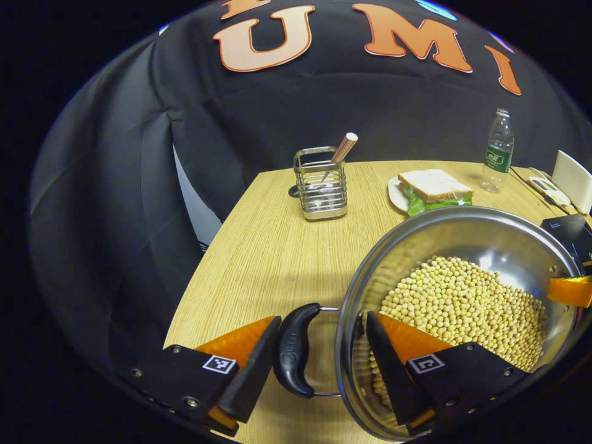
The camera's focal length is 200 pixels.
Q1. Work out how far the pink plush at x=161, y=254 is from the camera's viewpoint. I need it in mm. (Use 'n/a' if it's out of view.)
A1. n/a

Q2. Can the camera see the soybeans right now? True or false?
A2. True

